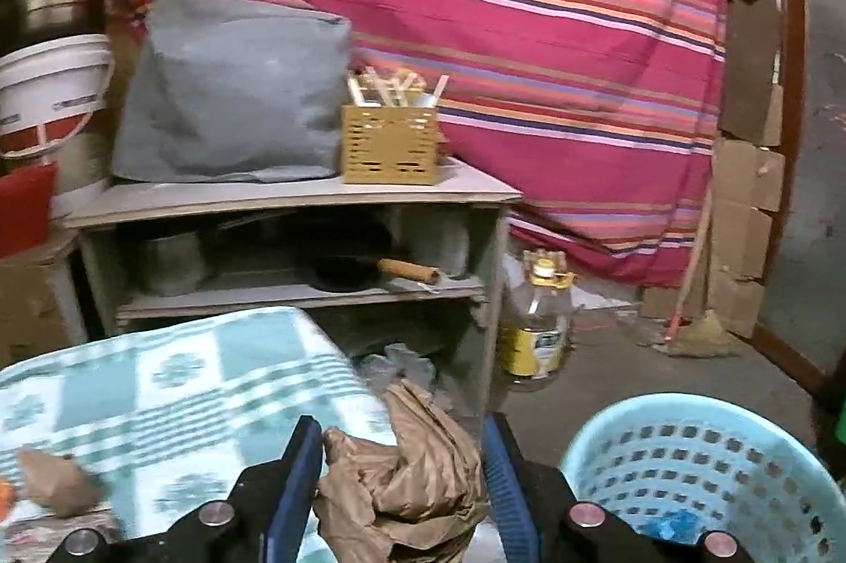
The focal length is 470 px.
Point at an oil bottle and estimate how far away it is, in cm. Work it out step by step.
Location: (535, 321)
Edge pixels: (526, 388), (546, 250)
Size in the image = √((546 − 526)² + (388 − 250)²) = 139 px
Physical size ≈ 35.8 cm
Distance = focal length × physical size / size in the image = 470 × 35.8 / 139 = 121.1 cm
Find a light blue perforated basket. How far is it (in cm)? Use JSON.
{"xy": [681, 467], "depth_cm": 34.5}
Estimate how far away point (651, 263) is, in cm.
141.7
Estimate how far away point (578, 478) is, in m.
0.260
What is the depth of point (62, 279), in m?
0.585
